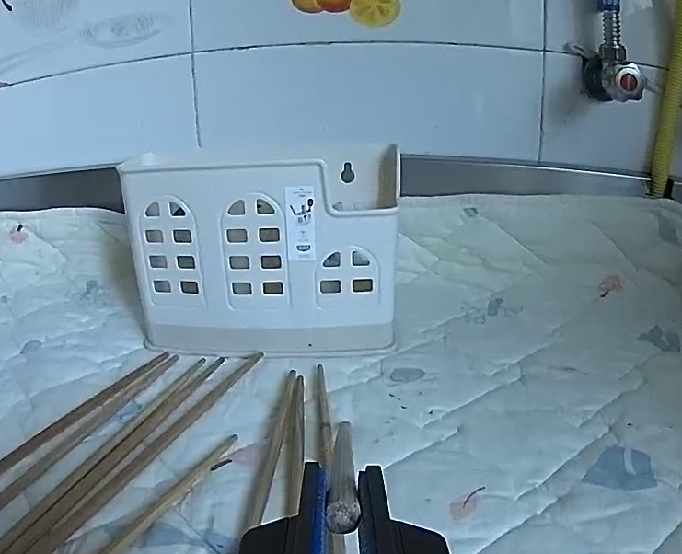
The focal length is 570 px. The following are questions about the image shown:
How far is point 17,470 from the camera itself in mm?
284

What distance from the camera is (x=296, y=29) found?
0.496 metres

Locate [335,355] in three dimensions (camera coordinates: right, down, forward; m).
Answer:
(-0.004, 0.056, 0.405)

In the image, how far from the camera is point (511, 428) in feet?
1.053

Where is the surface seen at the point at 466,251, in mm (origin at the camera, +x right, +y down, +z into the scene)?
(114, -24, 513)

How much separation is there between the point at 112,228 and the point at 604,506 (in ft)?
1.653

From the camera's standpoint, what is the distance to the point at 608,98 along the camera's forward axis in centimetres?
47.2

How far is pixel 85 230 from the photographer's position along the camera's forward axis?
1.820 ft

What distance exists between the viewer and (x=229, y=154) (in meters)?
0.422

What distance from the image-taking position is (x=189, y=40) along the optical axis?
0.508 metres

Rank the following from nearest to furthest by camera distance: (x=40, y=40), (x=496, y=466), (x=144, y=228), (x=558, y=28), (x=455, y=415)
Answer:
(x=496, y=466) → (x=455, y=415) → (x=144, y=228) → (x=558, y=28) → (x=40, y=40)

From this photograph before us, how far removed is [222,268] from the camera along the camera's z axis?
0.387 m

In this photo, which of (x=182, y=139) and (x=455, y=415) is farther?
(x=182, y=139)

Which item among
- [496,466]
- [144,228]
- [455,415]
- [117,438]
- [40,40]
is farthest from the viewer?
[40,40]

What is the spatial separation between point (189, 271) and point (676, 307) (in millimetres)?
432

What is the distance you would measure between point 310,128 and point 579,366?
1.061 feet

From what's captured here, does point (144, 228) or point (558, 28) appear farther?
point (558, 28)

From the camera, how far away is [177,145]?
552mm

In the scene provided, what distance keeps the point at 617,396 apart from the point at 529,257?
19.0cm

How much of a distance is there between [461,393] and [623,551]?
0.156 metres

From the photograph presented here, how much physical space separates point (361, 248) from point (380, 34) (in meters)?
0.232

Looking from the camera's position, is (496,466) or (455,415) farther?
(455,415)

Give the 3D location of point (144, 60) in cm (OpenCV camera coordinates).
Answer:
(-19.6, -22.3, 52.0)
